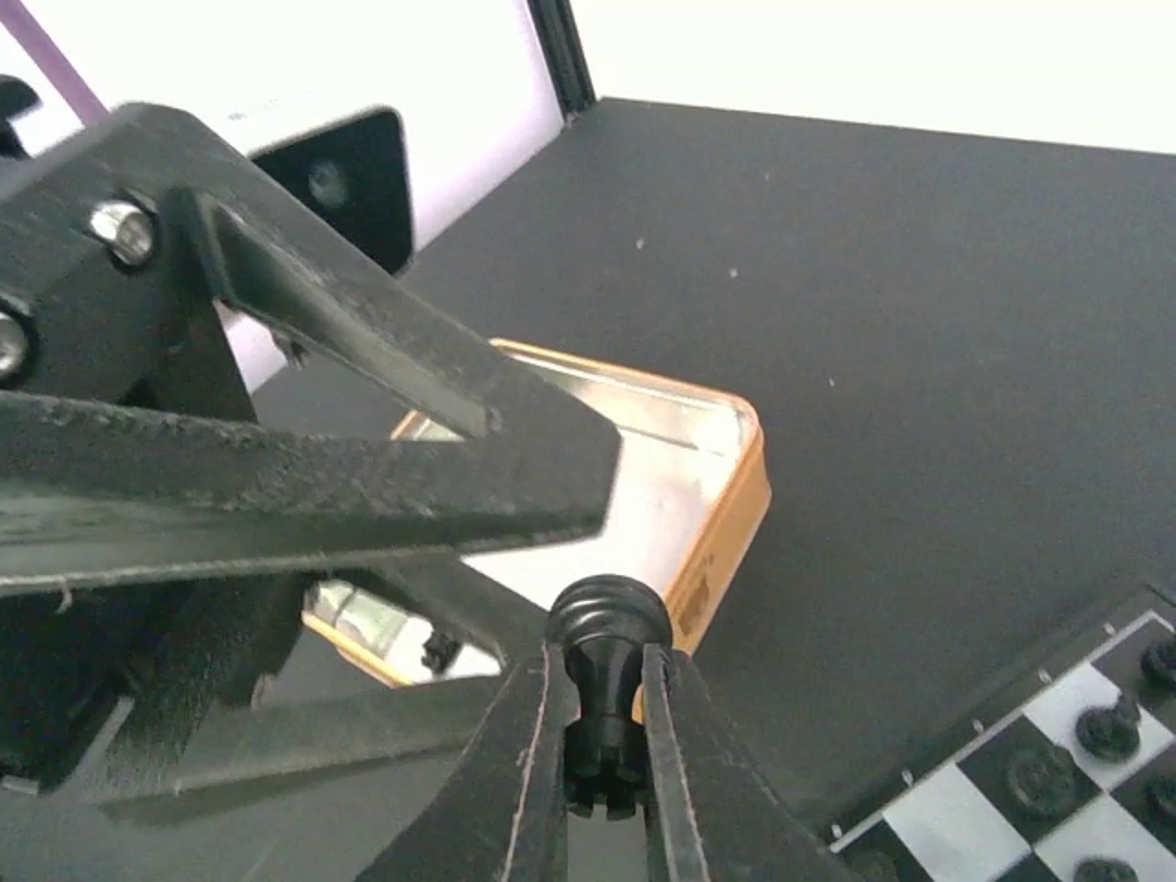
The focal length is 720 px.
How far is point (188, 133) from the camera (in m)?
0.100
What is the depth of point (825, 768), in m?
0.273
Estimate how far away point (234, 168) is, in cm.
10.1
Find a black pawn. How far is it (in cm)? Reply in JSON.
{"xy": [1108, 730], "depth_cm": 23.2}
